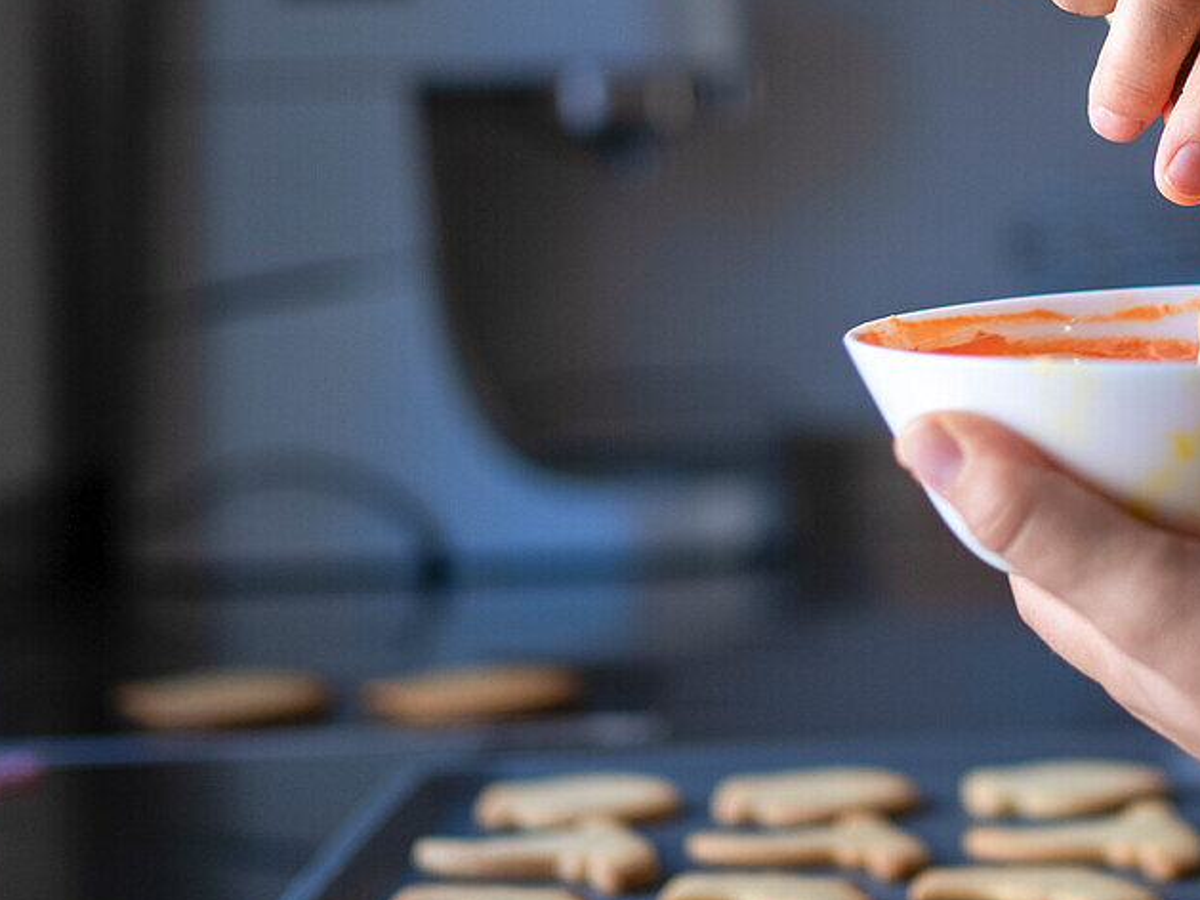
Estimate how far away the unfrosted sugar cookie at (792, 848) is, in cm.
96.5
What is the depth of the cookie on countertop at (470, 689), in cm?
137.5
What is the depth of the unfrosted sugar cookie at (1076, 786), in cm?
105.9
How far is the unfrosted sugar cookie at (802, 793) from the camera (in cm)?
105.2
